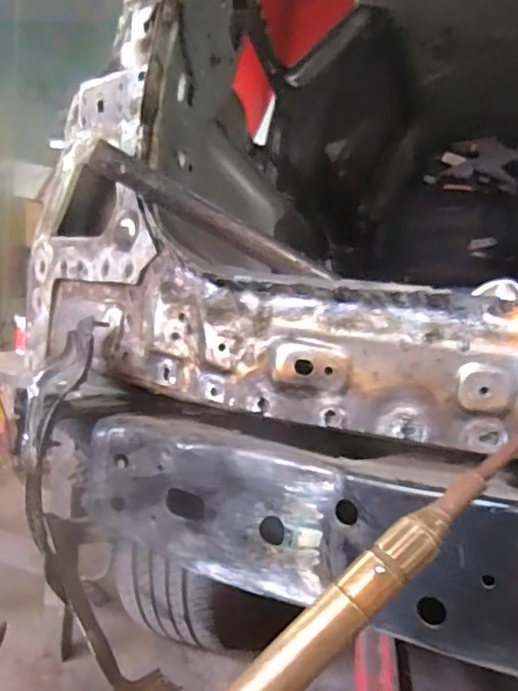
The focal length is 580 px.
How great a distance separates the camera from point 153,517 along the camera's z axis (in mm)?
479

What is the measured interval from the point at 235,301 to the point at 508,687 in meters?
1.28

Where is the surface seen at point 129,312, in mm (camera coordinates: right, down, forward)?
(-121, -27, 562)

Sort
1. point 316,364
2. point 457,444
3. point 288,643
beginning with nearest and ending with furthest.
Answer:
point 288,643, point 457,444, point 316,364

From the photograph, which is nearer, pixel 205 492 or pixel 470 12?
pixel 205 492

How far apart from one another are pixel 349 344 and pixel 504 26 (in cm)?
177.0

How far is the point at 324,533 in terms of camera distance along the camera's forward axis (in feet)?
1.31

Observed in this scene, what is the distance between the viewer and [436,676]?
4.237 feet

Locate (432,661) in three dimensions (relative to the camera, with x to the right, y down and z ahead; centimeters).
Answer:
(43.7, 79.7, 134.1)

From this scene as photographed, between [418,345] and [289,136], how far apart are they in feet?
3.85

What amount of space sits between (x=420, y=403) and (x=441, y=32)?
1.80m

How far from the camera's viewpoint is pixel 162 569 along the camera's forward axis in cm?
109.5

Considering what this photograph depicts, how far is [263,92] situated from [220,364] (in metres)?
0.89

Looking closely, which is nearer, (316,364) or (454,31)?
(316,364)

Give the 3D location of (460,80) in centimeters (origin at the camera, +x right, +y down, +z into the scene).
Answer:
(64.6, -82.2, 197.7)

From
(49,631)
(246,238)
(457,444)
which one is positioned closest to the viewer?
(457,444)

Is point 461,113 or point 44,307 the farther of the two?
point 461,113

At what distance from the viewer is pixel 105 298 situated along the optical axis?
0.60 m

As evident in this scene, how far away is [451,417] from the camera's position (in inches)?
15.19

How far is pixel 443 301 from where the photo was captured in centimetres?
39.2

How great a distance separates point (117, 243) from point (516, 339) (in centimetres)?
38.1

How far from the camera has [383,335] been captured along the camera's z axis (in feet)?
1.34

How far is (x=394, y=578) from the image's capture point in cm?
27.1
